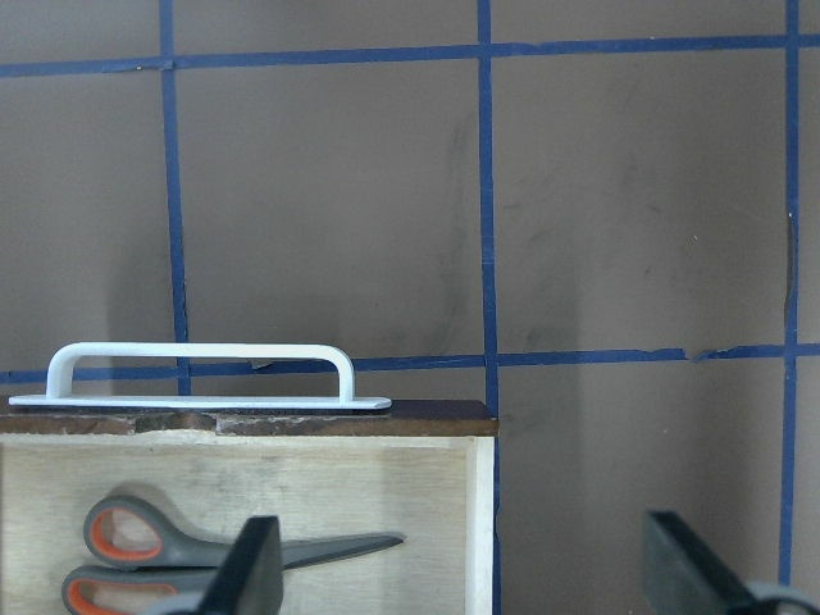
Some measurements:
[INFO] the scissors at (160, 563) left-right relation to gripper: left
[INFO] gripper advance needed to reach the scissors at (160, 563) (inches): 7.1
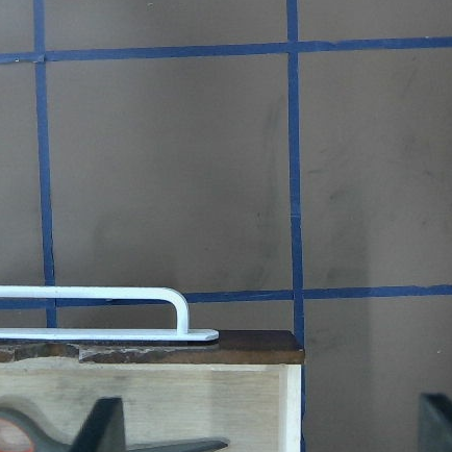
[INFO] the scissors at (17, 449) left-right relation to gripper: left
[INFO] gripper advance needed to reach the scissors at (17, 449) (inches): 7.5
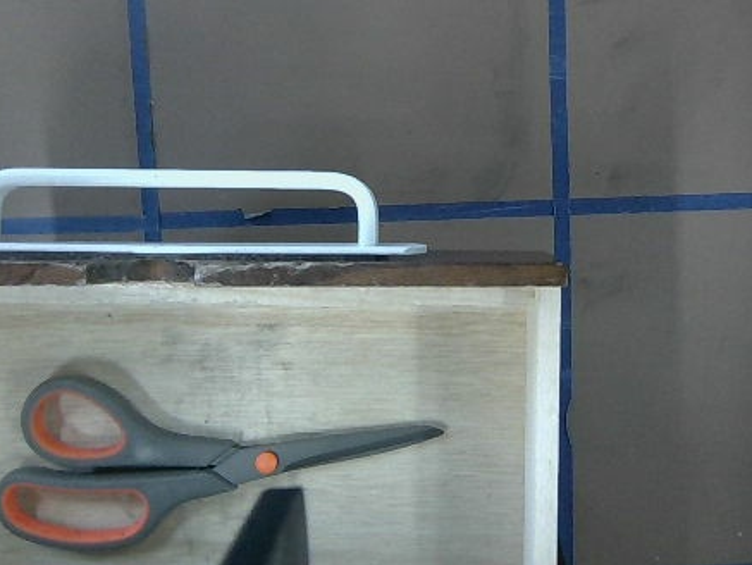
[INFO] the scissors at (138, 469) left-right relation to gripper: left
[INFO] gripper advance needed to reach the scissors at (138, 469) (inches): 7.8
